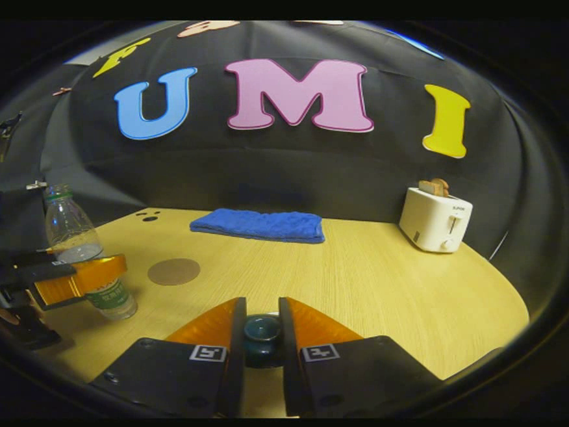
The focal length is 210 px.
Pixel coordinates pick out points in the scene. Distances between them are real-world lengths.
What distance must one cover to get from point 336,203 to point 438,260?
1.186 feet

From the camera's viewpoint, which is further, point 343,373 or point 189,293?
point 189,293

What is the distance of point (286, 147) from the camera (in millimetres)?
560

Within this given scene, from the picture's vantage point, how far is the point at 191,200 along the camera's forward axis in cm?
68.4

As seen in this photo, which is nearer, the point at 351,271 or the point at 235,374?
the point at 235,374

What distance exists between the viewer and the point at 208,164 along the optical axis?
0.602m

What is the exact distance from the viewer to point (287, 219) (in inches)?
23.97

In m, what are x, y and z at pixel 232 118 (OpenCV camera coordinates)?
(-0.138, -0.308, 0.522)

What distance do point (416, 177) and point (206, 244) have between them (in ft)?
2.123

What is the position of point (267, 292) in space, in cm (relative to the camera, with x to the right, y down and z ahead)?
(-2.5, 14.2, 30.7)

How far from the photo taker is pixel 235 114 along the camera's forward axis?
51.6 cm

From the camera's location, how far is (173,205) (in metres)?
0.701

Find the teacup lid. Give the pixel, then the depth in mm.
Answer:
(262, 333), 98 mm

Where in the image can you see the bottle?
(68, 230)

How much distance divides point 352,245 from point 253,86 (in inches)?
21.47

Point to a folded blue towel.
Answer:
(258, 224)

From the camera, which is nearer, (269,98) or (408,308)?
(408,308)

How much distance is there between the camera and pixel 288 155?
571mm

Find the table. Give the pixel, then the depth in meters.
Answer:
(397, 291), 0.303 meters

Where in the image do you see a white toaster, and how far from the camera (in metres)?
[434,227], 0.416 metres

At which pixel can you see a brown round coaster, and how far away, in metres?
(173,271), 0.342 metres

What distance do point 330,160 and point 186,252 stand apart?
467 mm

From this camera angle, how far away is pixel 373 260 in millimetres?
418
